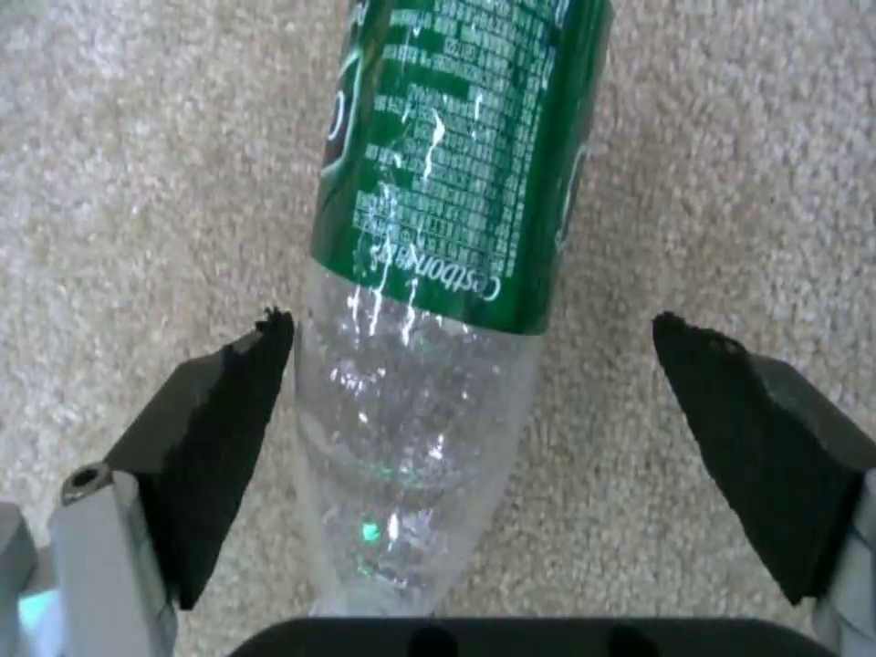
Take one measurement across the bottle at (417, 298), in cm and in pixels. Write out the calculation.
Real size ~ 5.5 cm
Opposite edges: (307, 279), (547, 322)
Size in pixels = sqrt((547 - 307)**2 + (322 - 279)**2) = 244 px
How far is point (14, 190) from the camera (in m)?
0.153
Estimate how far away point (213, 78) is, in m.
0.146
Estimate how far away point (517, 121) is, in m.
0.085
